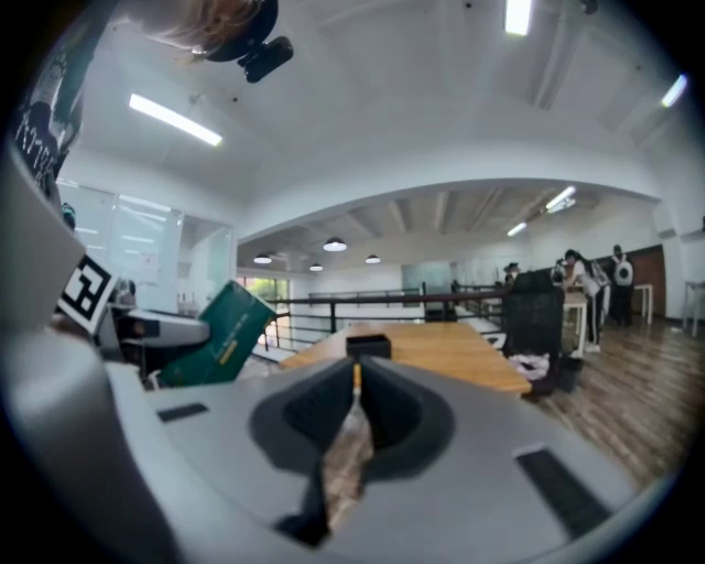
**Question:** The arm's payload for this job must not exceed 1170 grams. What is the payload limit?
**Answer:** 1170 grams

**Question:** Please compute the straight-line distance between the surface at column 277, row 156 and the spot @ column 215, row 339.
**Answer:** 3.74m.

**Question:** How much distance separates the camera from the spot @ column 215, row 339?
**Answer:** 0.16m.

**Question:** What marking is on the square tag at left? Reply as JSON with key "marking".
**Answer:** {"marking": "black and white blocky pattern"}

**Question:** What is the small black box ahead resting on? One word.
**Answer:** Table

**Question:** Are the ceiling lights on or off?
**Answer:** They are on

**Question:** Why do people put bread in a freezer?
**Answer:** To keep it fresh longer

